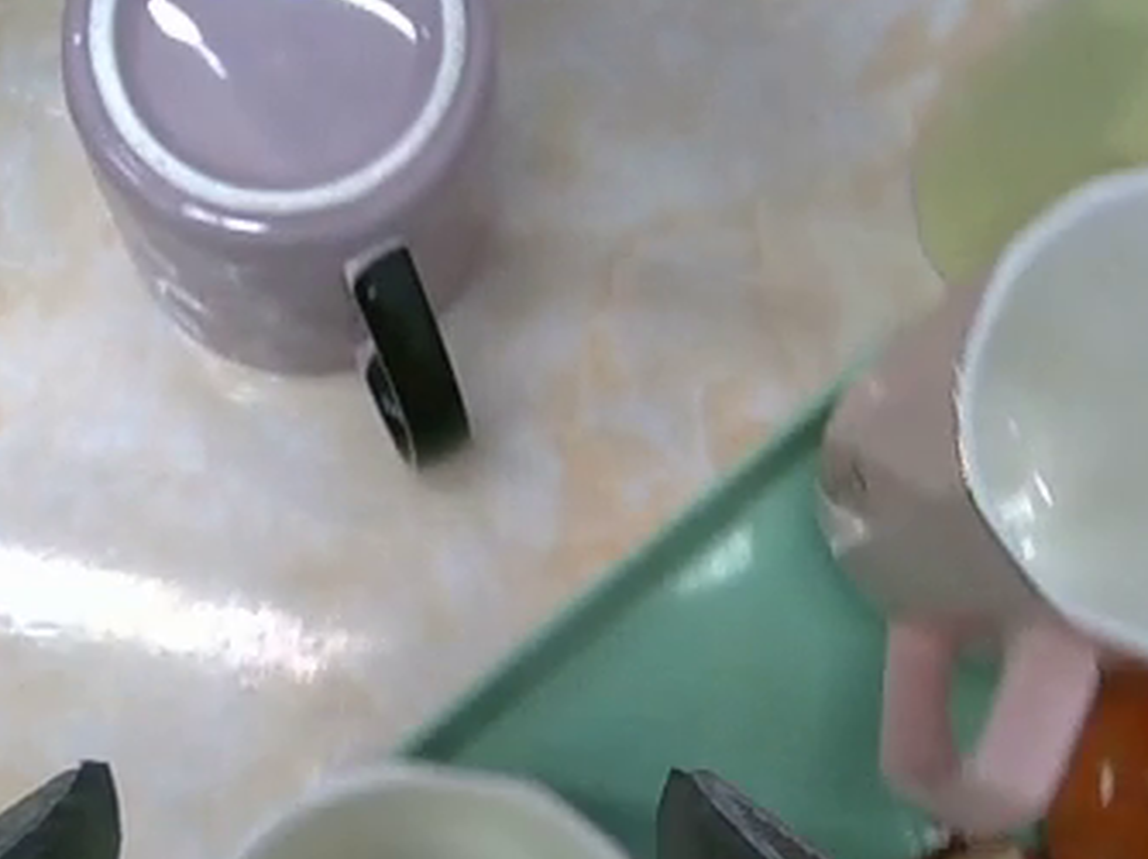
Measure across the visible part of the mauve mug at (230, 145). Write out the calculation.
Actual size ≈ 7.6 cm
Edges: (84, 140), (486, 155)
Size in the image = √((486 − 84)² + (155 − 140)²) = 402 px
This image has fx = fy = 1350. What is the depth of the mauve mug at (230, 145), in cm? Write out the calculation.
Depth = focal length × actual size / size in the image = 1350 × 7.6 / 402 = 25.5 cm
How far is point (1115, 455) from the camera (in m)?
0.269
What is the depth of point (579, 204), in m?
0.337
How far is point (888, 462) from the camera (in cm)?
25.6
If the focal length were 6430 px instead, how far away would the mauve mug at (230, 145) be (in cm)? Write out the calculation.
Depth = focal length × actual size / size in the image = 6430 × 7.6 / 402 = 121.6 cm
